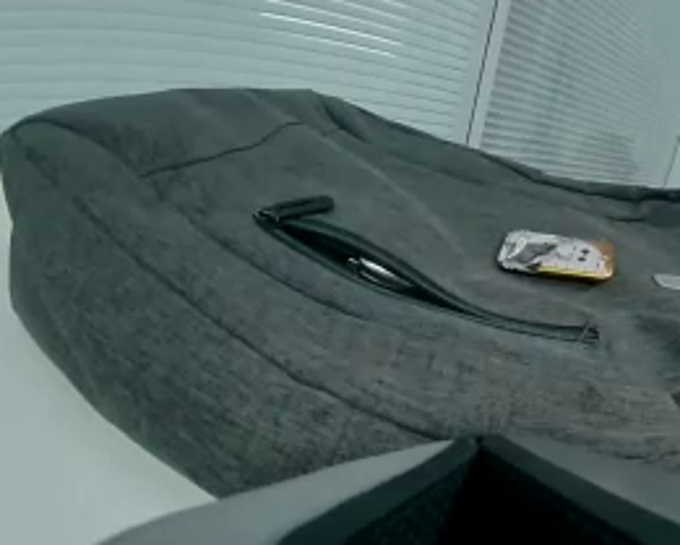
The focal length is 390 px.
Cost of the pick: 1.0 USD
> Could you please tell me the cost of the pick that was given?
1.0 USD
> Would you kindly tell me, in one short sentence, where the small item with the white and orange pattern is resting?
It is lying on top of the grey fabric bag.
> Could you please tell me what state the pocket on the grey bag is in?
Partly open
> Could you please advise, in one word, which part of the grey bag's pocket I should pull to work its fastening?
Zipper
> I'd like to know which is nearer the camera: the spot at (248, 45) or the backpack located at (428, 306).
the backpack located at (428, 306)
